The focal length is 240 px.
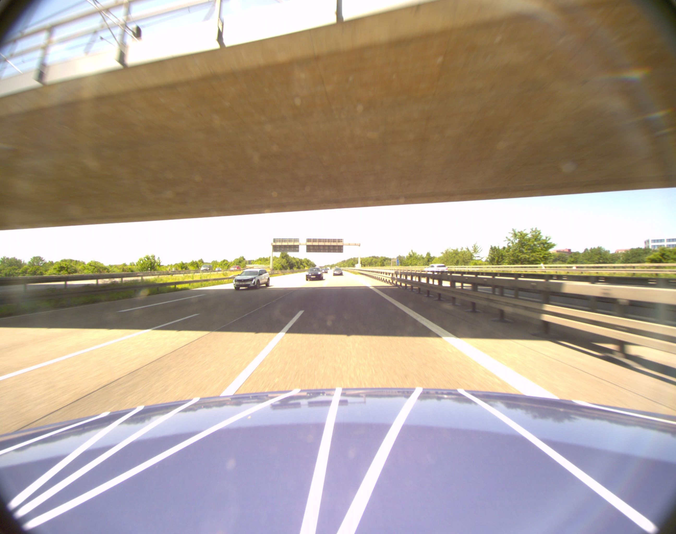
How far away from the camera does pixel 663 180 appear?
35.6 ft

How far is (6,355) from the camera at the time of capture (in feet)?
16.9

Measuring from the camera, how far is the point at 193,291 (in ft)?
65.1

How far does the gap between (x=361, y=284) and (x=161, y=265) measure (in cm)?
5204

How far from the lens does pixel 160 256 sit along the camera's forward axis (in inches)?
2072

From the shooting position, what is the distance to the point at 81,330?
7.23 meters

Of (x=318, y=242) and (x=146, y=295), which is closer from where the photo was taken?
(x=146, y=295)

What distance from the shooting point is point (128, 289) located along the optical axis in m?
15.5

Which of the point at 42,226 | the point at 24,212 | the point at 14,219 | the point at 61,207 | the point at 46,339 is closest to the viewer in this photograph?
the point at 46,339

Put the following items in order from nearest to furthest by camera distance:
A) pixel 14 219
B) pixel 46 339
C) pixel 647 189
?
pixel 46 339 → pixel 647 189 → pixel 14 219

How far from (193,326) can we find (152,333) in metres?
1.00

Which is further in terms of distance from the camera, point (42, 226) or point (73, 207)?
point (42, 226)

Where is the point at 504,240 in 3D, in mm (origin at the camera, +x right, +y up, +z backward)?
(24937, 4477, -35884)

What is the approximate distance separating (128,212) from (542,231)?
1801 inches

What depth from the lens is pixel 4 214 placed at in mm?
15464

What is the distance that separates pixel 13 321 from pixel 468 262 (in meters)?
55.5

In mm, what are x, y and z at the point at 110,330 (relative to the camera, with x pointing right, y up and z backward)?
(-6762, -1804, -7025)

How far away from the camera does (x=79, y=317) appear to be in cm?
952

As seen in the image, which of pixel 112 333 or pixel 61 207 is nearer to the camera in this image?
pixel 112 333

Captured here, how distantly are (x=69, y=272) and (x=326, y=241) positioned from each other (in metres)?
43.2

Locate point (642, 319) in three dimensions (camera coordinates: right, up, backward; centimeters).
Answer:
(868, -142, -679)

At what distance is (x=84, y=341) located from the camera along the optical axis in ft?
19.8

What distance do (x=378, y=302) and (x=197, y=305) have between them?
8.82m
